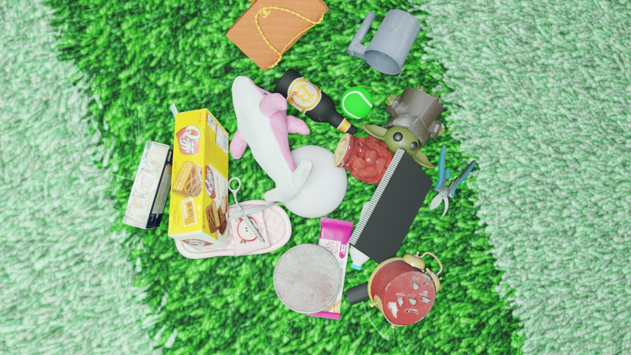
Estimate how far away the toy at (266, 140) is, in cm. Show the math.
Opposite edges: (232, 84), (306, 182)
Real size: about 23.4 cm
Apparent size = sqrt((306 - 232)^2 + (182 - 84)^2) = 123 px
Focal length: about 450 px
Depth = focal length * real size / apparent size = 450 * 23.4 / 123 = 85.6 cm
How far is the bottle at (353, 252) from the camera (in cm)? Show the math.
Opposite edges: (362, 207), (361, 268)
Real size: about 12.3 cm
Apparent size = sqrt((362 - 361)^2 + (268 - 207)^2) = 61 px
Depth = focal length * real size / apparent size = 450 * 12.3 / 61 = 90.7 cm
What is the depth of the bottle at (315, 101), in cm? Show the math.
Opposite edges: (280, 78), (354, 133)
Real size: about 18.5 cm
Apparent size = sqrt((354 - 280)^2 + (133 - 78)^2) = 92 px
Depth = focal length * real size / apparent size = 450 * 18.5 / 92 = 90.5 cm
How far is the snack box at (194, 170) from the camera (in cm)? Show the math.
Opposite edges: (199, 109), (198, 249)
Real size: about 25.0 cm
Apparent size = sqrt((199 - 198)^2 + (249 - 109)^2) = 140 px
Depth = focal length * real size / apparent size = 450 * 25.0 / 140 = 80.4 cm
